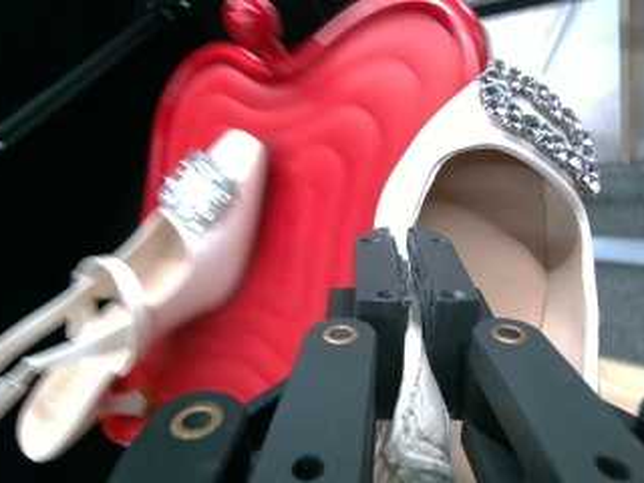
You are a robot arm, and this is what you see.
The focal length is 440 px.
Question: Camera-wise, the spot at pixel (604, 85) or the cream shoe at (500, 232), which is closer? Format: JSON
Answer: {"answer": "cream shoe at (500, 232)"}

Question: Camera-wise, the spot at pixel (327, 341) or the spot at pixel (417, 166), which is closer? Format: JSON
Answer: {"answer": "spot at pixel (327, 341)"}

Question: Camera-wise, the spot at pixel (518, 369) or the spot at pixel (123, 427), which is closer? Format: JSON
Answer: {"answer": "spot at pixel (518, 369)"}

